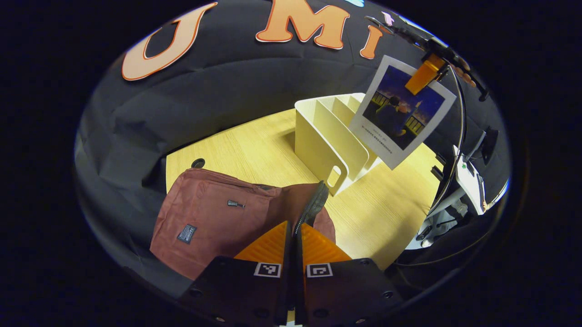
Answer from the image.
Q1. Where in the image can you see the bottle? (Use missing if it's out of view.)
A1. missing

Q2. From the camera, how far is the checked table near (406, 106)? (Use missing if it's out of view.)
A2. missing

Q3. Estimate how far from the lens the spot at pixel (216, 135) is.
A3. Looks like 554 mm.

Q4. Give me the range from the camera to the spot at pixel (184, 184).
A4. 275 mm from the camera.

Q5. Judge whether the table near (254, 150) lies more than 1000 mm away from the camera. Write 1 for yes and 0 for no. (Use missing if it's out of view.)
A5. 0

